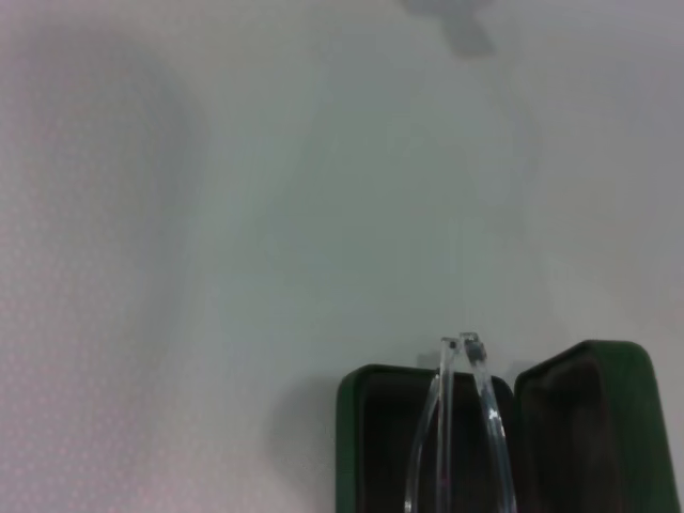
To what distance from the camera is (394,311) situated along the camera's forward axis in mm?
242

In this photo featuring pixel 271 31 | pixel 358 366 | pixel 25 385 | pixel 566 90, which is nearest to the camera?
pixel 25 385

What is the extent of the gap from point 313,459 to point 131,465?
56 millimetres

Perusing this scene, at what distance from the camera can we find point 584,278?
0.925 feet

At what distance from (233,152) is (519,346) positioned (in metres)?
0.134

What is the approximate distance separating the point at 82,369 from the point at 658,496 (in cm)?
16.2

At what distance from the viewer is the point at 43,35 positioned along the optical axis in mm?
238

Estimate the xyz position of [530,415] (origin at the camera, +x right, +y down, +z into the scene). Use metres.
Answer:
(0.059, 0.051, 0.211)

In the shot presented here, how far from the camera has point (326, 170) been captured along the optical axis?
0.257m

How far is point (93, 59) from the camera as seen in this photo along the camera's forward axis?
0.791 feet

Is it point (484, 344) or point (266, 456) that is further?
point (484, 344)

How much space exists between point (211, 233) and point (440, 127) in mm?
117

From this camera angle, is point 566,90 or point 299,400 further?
point 566,90

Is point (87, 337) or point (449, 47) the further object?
point (449, 47)

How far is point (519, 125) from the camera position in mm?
305

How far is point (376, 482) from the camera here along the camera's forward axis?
0.665 ft

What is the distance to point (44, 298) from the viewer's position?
202mm

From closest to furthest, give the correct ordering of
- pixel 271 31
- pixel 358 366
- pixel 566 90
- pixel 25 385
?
pixel 25 385, pixel 358 366, pixel 271 31, pixel 566 90

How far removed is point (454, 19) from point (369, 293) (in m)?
0.160

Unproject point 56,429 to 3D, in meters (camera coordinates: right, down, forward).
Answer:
(-0.085, 0.050, 0.190)

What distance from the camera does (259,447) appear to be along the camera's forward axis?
0.681ft

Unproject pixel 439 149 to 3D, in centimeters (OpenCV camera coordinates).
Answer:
(3.9, -4.7, 28.2)

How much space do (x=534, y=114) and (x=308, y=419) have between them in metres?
0.187
